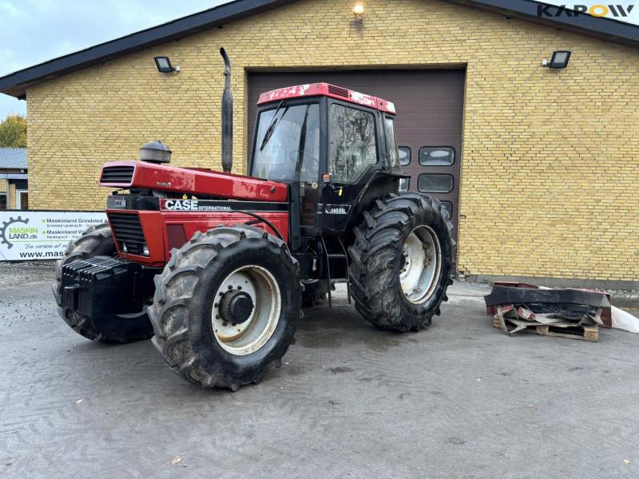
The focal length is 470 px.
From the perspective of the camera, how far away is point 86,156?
35.1 feet

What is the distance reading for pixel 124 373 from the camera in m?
4.05

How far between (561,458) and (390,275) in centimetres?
245

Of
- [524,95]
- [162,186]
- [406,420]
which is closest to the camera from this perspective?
[406,420]

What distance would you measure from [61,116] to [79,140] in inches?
27.2

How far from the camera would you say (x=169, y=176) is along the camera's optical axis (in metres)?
3.96

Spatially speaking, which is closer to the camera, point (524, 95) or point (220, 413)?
point (220, 413)

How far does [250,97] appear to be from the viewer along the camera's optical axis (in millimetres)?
10570

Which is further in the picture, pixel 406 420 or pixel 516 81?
pixel 516 81

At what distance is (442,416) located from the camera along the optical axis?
3.36 metres

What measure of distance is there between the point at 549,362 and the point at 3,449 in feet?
14.8

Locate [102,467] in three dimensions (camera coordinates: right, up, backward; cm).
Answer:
(-123, -129, -265)

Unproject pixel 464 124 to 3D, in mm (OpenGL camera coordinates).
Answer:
(3002, 2373, -9680)

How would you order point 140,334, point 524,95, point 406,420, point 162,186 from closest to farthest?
point 406,420 → point 162,186 → point 140,334 → point 524,95

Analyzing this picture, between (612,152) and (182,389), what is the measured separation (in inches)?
359

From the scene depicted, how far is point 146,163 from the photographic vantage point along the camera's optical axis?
389 cm

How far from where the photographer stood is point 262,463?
8.91 feet

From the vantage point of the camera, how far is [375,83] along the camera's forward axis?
10.1 metres

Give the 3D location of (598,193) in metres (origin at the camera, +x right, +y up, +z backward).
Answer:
(5.48, 0.90, -9.17)

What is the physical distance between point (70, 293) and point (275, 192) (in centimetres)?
206

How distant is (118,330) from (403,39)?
8054 mm

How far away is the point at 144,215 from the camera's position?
151 inches

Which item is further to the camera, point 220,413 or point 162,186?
point 162,186
